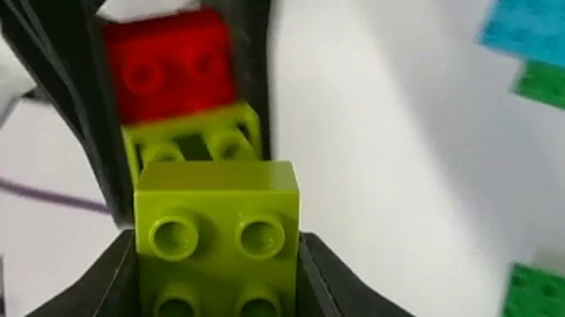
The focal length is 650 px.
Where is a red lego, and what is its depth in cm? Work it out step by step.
Location: (170, 61)
Edges: (113, 75), (229, 56)
Size in pixels = √((229 − 113)² + (75 − 56)²) = 118 px
Physical size ≈ 3.0 cm
Distance from the camera = focal length × physical size / size in pixels = 650 × 3.0 / 118 = 16.5 cm
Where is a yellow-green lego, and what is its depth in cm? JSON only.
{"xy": [217, 233], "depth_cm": 12.1}
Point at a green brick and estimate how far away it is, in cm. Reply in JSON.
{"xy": [544, 301], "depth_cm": 30.9}
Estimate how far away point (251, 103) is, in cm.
16.9
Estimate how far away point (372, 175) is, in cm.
43.1
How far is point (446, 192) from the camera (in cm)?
38.4
